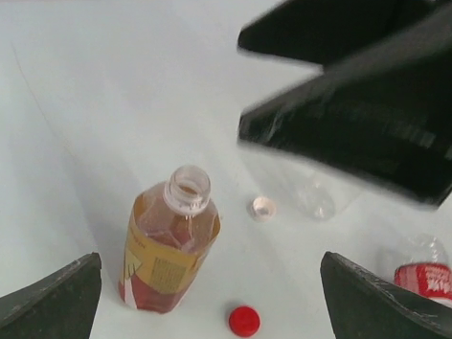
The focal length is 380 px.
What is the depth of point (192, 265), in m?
0.287
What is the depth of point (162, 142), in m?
0.488
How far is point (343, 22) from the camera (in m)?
0.201
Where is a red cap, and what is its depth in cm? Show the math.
Pixel: (243, 318)
Endpoints: (244, 305), (244, 337)
Span in pixels = 337 - 305 = 32 px
Actual span ≈ 3.2 cm
Distance from the camera = focal length · actual span / span in pixels = 380 · 3.2 / 32 = 38.0 cm
